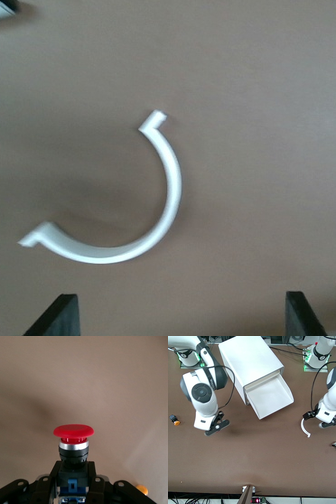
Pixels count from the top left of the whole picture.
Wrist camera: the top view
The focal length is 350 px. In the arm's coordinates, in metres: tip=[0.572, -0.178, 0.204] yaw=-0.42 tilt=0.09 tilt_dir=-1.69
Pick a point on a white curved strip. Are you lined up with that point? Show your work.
White curved strip: pixel (161, 229)
Spot straight below the gripper: (191, 192)
Offset right in the image ≈ -0.032 m
Offset up in the image ≈ -0.036 m
Image right, in the arm's axes = (cos(yaw), sin(yaw)) = (cos(-0.42), sin(-0.42)) = (0.913, -0.408)
Image up, in the arm's axes = (-sin(yaw), cos(yaw)) = (0.408, 0.913)
Move = offset right * image right + offset up * image up = -0.032 * (0.913, -0.408) + (-0.036) * (0.408, 0.913) = (-0.044, -0.020) m
Target = tip + move = (0.572, -0.178) + (-0.044, -0.020) = (0.528, -0.198) m
Distance to move = sqrt((-0.044)^2 + (-0.020)^2) = 0.048 m
Lined up (within 0.02 m)? 0.048 >= 0.02, so no
